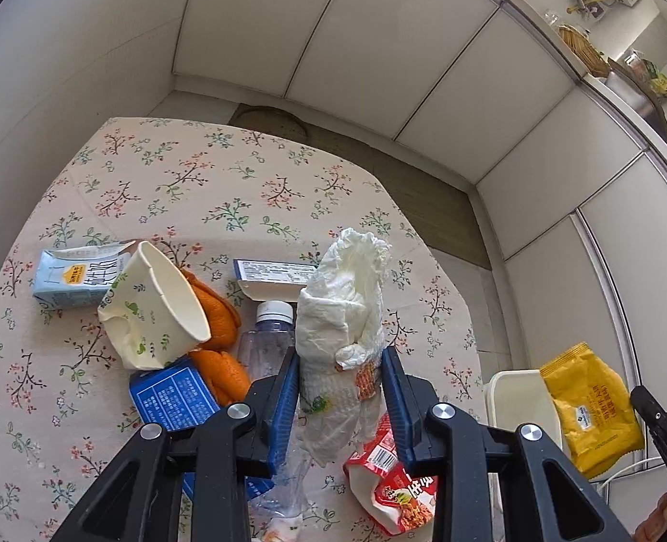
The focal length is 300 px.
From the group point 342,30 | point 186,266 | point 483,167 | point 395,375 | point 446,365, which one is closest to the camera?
point 395,375

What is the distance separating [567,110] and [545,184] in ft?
1.005

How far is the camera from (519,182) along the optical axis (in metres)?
0.857

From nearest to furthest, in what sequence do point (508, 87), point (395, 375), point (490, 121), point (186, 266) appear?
point (395, 375)
point (186, 266)
point (508, 87)
point (490, 121)

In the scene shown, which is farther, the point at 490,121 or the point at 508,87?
the point at 490,121

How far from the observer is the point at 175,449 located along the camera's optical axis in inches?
2.37

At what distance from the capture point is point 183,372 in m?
0.183

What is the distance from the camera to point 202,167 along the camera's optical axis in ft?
1.053

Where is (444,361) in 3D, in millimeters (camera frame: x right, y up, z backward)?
(138, -111, -338)

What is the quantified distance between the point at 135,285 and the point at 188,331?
5.7 centimetres

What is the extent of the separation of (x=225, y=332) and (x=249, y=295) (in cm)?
3.7

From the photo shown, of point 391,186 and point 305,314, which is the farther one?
point 391,186

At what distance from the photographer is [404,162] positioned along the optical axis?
3.431ft

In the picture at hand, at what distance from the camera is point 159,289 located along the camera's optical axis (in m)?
0.169

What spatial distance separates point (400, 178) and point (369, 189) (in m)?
0.610

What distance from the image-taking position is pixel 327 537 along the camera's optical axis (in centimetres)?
18.4

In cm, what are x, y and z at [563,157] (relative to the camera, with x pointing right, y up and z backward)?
(72.5, 37.4, -67.7)

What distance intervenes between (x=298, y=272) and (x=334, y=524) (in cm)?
24.3

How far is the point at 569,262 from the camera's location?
0.627 metres

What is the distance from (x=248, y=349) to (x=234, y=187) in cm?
19.7

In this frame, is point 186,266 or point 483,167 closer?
point 186,266

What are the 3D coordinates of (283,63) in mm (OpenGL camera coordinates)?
(-153, 619, -714)

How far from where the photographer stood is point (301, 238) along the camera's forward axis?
32.9cm
